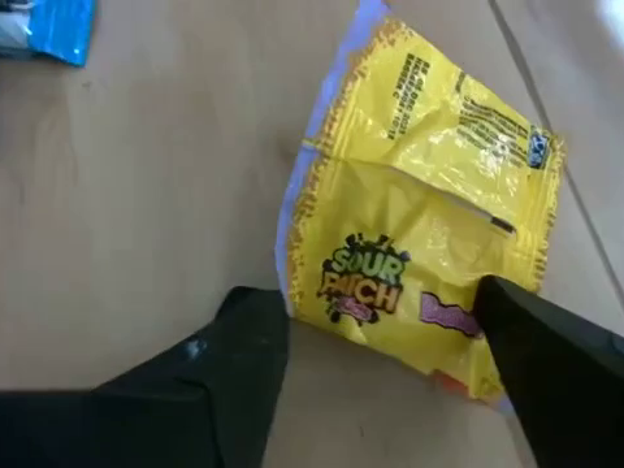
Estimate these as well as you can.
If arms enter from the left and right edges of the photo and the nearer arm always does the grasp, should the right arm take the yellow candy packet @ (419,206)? Yes
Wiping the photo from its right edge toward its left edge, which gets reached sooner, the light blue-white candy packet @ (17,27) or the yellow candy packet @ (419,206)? The yellow candy packet
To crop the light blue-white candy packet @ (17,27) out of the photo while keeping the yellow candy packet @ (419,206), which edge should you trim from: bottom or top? Top
